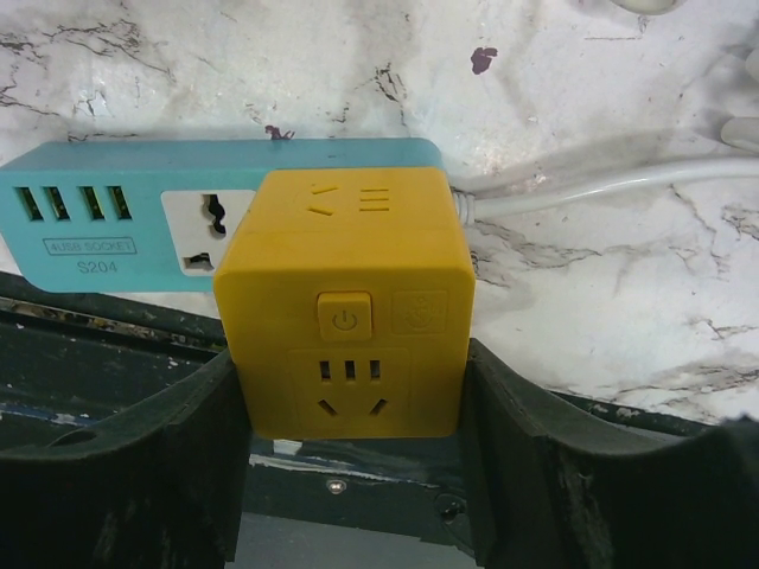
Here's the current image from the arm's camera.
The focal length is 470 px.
The physical width of the yellow cube adapter comes out to 2.3 inches.
Judging by eye, the teal power strip is 6.3 inches from the camera.
The yellow cube adapter sits 4.1 inches from the camera.
